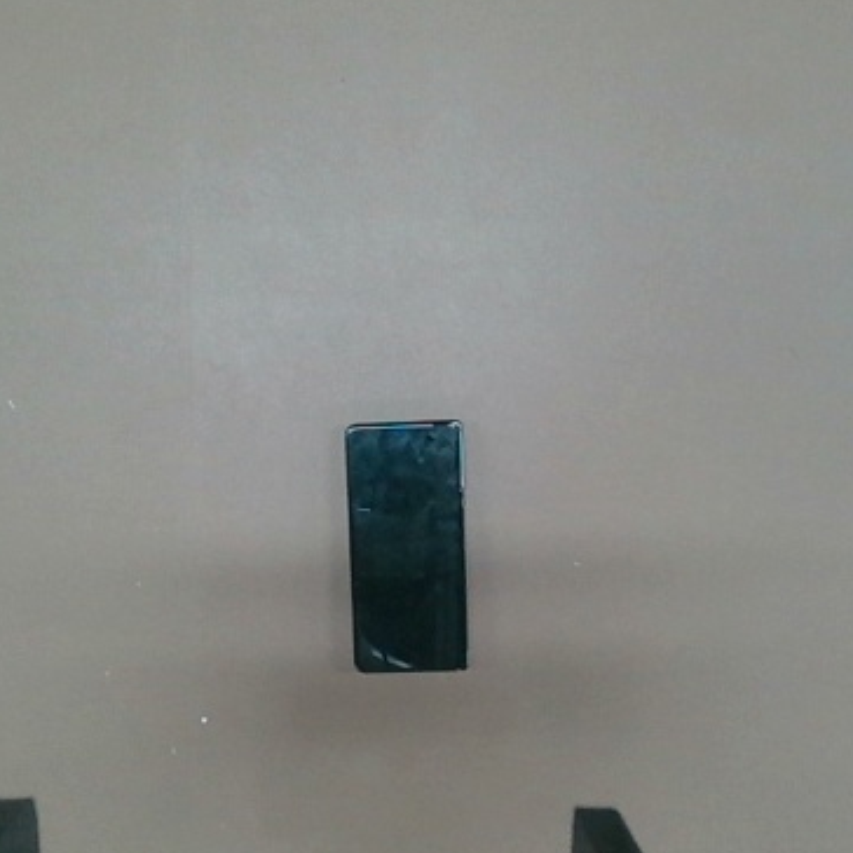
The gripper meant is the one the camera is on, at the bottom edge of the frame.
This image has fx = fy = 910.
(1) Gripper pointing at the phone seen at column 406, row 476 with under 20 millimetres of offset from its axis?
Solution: No.
